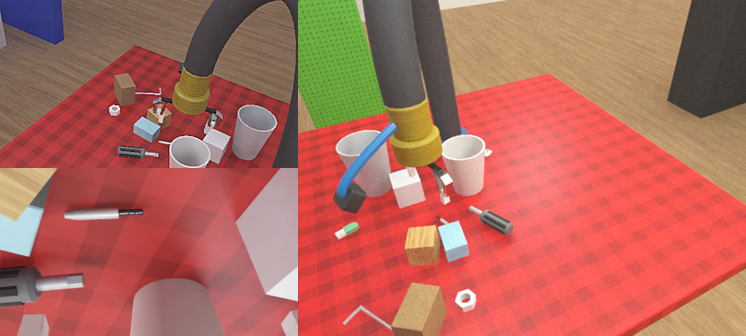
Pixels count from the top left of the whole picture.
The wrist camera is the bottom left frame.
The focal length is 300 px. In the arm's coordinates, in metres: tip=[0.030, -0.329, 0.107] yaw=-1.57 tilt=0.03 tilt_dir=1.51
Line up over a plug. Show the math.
Plug: pixel (100, 213)
Spot straight below the gripper: (151, 208)
Error right in the picture ≈ -0.029 m
Error up in the picture ≈ 0.002 m
Picture right, in the arm's axes = (cos(yaw), sin(yaw)) = (cos(-1.57), sin(-1.57)) = (0.001, -1.000)
Picture up, in the arm's axes = (-sin(yaw), cos(yaw)) = (1.000, 0.001)
Move = error right * picture right + error up * picture up = -0.029 * (0.001, -1.000) + 0.002 * (1.000, 0.001) = (0.002, 0.029) m
New position = tip + move = (0.030, -0.329) + (0.002, 0.029) = (0.032, -0.300) m
Length of the move = sqrt(0.002^2 + 0.029^2) = 0.029 m
Lined up to begin with (within 0.02 m)? 0.029 >= 0.02, so no
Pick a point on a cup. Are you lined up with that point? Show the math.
Cup: pixel (177, 327)
Spot straight below the gripper: (151, 208)
Error right in the picture ≈ 0.017 m
Error up in the picture ≈ -0.062 m
Picture right, in the arm's axes = (cos(yaw), sin(yaw)) = (cos(-1.57), sin(-1.57)) = (0.001, -1.000)
Picture up, in the arm's axes = (-sin(yaw), cos(yaw)) = (1.000, 0.001)
Move = error right * picture right + error up * picture up = 0.017 * (0.001, -1.000) + (-0.062) * (1.000, 0.001) = (-0.062, -0.017) m
New position = tip + move = (0.030, -0.329) + (-0.062, -0.017) = (-0.032, -0.346) m
Length of the move = sqrt((-0.062)^2 + (-0.017)^2) = 0.064 m
Lined up (within 0.02 m)? 0.064 >= 0.02, so no
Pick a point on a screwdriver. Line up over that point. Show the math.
Screwdriver: pixel (4, 287)
Spot straight below the gripper: (151, 208)
Error right in the picture ≈ -0.093 m
Error up in the picture ≈ -0.050 m
Picture right, in the arm's axes = (cos(yaw), sin(yaw)) = (cos(-1.57), sin(-1.57)) = (0.001, -1.000)
Picture up, in the arm's axes = (-sin(yaw), cos(yaw)) = (1.000, 0.001)
Move = error right * picture right + error up * picture up = -0.093 * (0.001, -1.000) + (-0.050) * (1.000, 0.001) = (-0.050, 0.093) m
New position = tip + move = (0.030, -0.329) + (-0.050, 0.093) = (-0.020, -0.236) m
Length of the move = sqrt((-0.050)^2 + 0.093^2) = 0.106 m
Lined up to begin with (within 0.02 m)? 0.106 >= 0.02, so no
